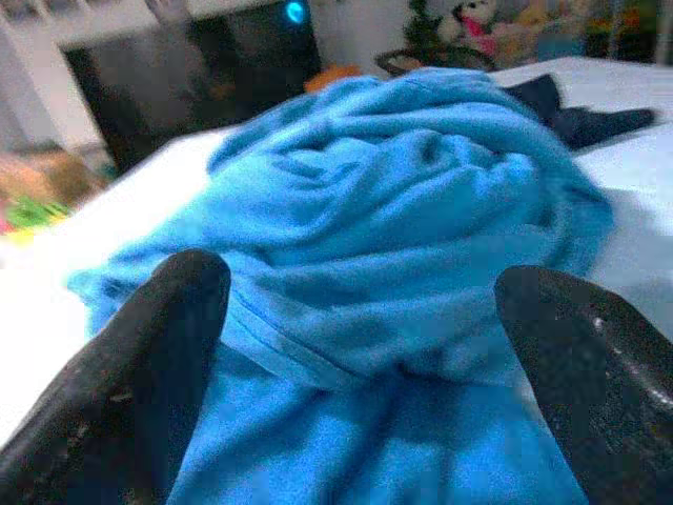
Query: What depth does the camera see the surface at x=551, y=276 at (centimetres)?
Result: 8.4 centimeters
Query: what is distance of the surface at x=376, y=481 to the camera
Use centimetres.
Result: 12.6 centimeters
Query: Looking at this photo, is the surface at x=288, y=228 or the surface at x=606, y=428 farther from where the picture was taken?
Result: The surface at x=288, y=228
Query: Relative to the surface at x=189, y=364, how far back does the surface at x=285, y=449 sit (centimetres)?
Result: 5.9 centimeters
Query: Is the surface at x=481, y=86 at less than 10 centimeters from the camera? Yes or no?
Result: No
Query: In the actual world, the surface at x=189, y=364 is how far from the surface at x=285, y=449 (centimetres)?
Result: 7.4 centimeters
